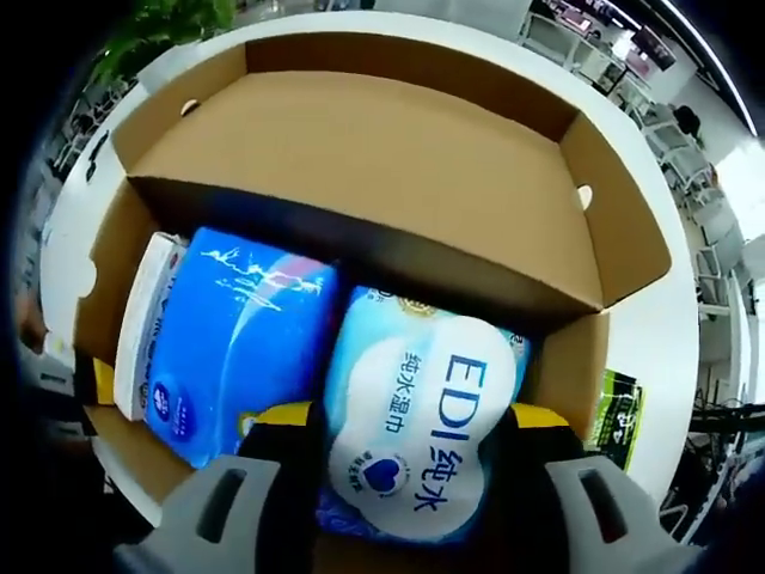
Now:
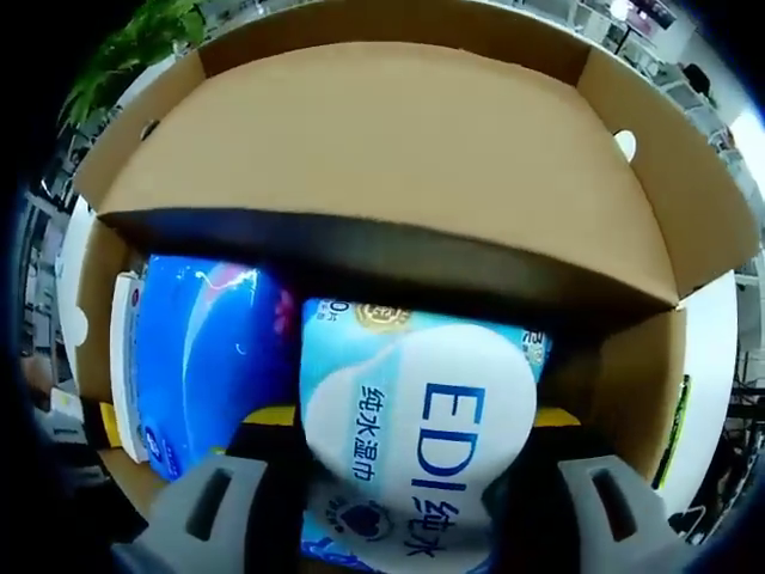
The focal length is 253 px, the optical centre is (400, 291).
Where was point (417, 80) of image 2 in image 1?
[433, 130]
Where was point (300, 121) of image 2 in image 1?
[353, 149]
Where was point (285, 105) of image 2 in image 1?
[336, 131]
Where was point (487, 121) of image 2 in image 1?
[478, 170]
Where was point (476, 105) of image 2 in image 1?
[472, 157]
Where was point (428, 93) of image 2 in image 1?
[441, 143]
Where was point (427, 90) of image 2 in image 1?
[440, 140]
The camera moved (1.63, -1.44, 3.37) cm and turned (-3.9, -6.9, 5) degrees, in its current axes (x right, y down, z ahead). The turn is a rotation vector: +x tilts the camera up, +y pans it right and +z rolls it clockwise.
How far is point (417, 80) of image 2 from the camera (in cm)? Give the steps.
Match in image 1: (433, 130)
Lens distortion: too large to triangulate
Depth ≈ 7.1 cm
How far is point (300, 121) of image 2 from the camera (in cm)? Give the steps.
Match in image 1: (353, 149)
Lens distortion: too large to triangulate
Depth ≈ 6.0 cm
